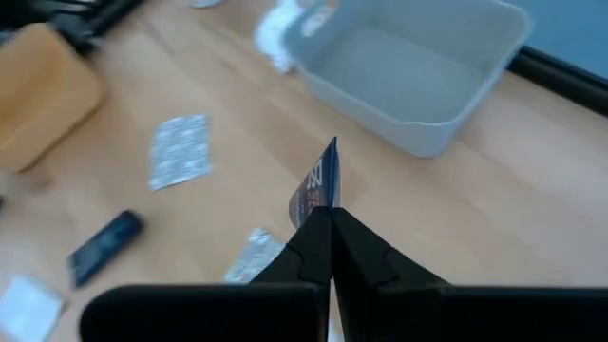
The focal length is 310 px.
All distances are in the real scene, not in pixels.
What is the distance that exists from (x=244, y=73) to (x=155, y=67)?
0.514 ft

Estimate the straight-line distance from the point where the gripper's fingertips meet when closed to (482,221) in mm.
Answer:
228

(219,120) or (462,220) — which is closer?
(462,220)

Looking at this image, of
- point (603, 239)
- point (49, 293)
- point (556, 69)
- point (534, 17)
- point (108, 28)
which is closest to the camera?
point (603, 239)

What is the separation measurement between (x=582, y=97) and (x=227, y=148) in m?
0.37

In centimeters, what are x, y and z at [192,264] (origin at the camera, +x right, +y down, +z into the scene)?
(-11.8, 10.1, 32.8)

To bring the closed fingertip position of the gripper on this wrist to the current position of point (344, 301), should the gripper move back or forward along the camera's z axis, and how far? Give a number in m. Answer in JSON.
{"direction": "back", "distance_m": 0.027}

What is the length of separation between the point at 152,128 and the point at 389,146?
12.35 inches

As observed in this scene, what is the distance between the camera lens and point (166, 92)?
44.2 cm

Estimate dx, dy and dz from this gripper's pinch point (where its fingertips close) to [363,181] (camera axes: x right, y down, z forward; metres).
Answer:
(0.052, -0.006, 0.210)

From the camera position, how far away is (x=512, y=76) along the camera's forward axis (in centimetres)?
32.4

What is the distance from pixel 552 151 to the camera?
28.5 cm

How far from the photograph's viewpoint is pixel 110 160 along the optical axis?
417 millimetres

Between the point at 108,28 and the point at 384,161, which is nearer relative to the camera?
the point at 384,161

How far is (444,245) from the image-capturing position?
0.28m

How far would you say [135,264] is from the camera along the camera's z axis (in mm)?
344

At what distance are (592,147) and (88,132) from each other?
0.60m

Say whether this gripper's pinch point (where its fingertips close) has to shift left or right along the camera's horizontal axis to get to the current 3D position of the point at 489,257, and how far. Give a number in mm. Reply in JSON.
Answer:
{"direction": "right", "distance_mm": 151}

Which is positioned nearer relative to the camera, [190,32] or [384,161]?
[384,161]

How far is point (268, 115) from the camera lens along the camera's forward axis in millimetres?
382

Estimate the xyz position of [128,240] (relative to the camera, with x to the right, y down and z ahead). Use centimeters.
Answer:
(-19.6, 8.0, 34.5)

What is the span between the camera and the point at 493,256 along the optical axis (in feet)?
0.86

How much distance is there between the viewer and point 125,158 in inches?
16.16

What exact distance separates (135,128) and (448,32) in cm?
41.1

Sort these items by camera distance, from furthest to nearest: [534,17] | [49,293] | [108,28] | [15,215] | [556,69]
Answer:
1. [108,28]
2. [15,215]
3. [49,293]
4. [534,17]
5. [556,69]

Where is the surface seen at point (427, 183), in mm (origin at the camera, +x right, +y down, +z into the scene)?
(122, 14, 302)

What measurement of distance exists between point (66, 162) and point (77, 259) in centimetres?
15.7
